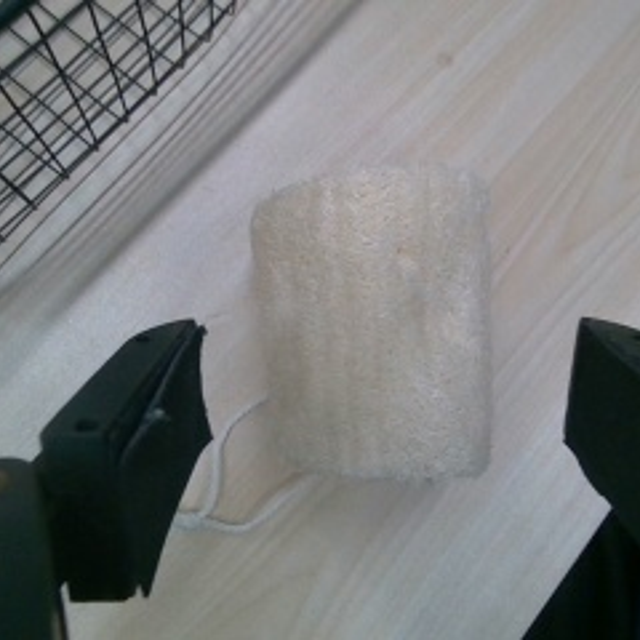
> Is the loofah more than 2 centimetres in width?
yes
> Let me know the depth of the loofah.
13.5 centimetres
